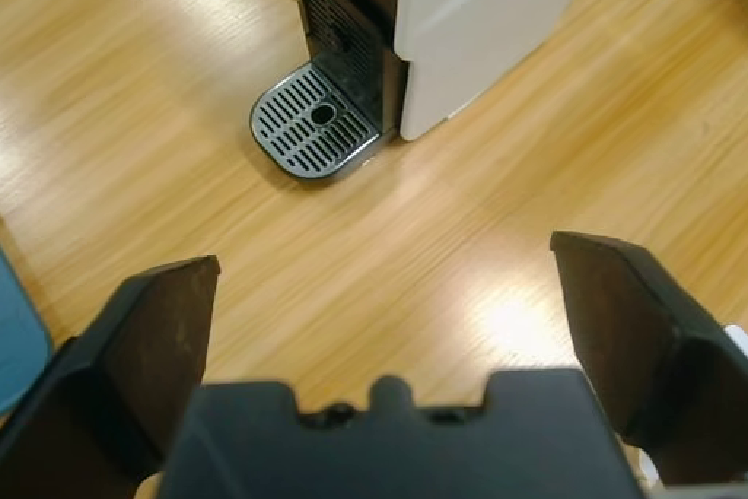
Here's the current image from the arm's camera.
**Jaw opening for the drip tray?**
Roughly 0.083 m

